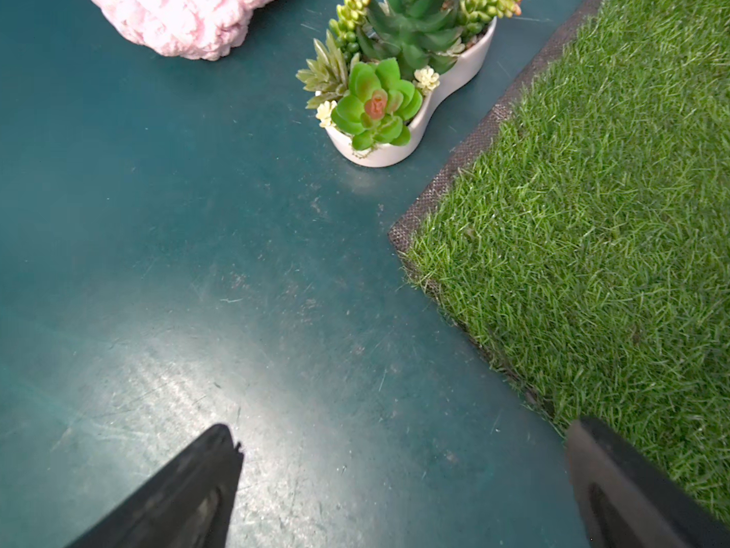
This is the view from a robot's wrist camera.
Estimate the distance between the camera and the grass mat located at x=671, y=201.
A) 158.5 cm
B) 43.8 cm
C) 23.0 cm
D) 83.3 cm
C
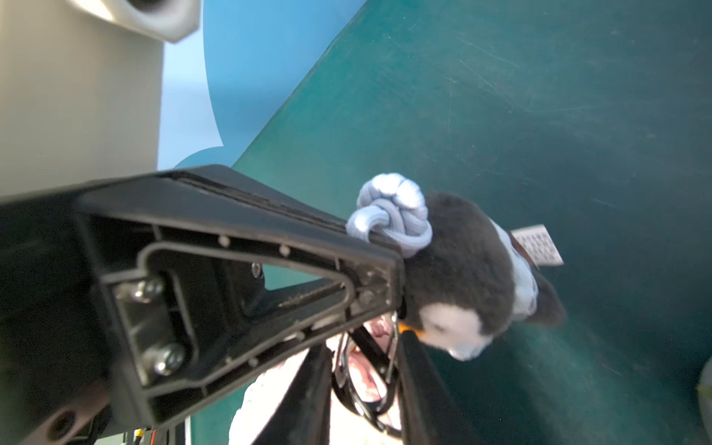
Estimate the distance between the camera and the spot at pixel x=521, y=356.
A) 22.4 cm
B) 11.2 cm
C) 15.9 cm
C
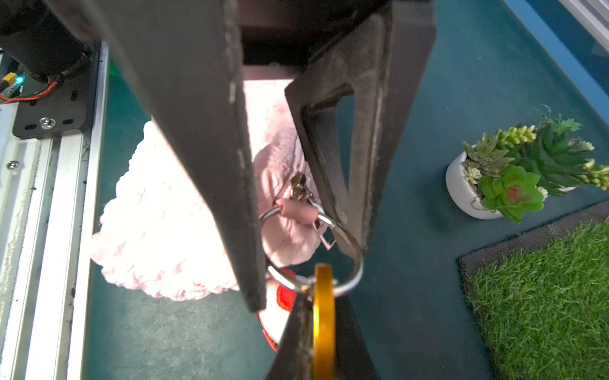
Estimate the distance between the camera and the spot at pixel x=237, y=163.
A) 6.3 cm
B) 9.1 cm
A
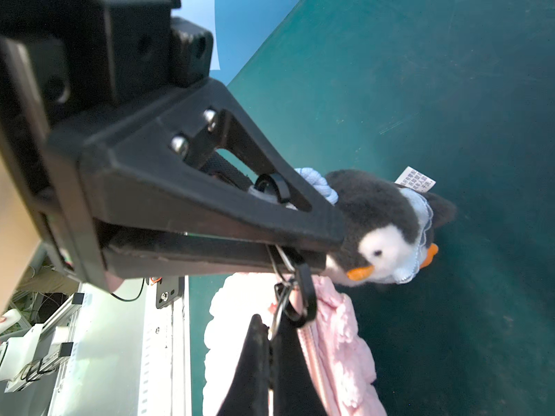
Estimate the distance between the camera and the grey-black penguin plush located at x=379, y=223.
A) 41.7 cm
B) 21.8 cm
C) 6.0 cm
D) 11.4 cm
D
